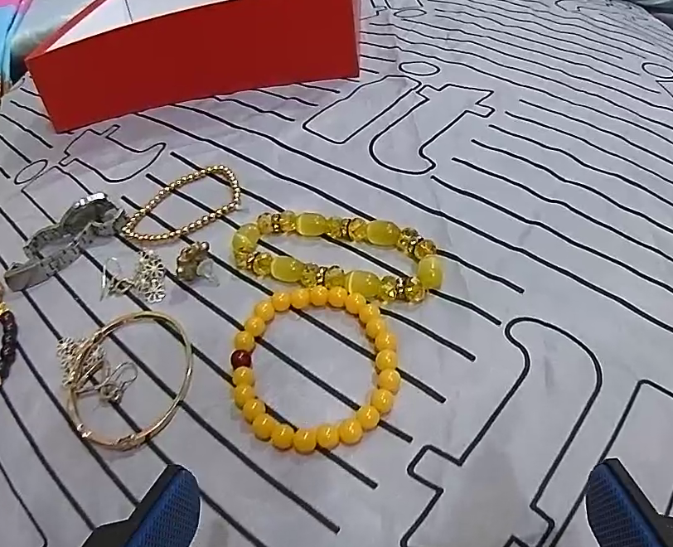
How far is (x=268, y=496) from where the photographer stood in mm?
146

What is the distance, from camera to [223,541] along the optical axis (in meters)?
0.138

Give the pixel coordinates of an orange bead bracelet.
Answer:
[313, 368]

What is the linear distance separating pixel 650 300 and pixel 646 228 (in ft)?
0.139

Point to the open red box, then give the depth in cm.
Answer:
[201, 32], 28.6 cm

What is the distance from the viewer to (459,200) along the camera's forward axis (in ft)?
0.734

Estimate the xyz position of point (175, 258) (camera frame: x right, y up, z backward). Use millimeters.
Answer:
(-74, 8, -227)

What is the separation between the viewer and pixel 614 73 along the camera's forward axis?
0.968 ft

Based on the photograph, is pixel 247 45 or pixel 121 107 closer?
pixel 247 45

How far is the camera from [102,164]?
0.288m

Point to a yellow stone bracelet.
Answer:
(338,260)

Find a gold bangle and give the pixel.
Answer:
[135,376]

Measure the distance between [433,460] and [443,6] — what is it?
1.259 feet

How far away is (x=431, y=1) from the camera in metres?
0.407

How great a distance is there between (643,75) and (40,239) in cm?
39.0

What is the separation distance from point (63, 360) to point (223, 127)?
0.162m

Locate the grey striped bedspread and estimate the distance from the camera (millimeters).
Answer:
(558, 239), 202 millimeters

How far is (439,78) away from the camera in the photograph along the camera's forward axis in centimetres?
30.1

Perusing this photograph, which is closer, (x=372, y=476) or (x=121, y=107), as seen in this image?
(x=372, y=476)

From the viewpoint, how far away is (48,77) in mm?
299

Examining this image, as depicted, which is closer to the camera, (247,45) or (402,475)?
(402,475)

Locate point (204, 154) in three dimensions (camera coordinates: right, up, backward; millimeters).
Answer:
(-74, 67, -275)
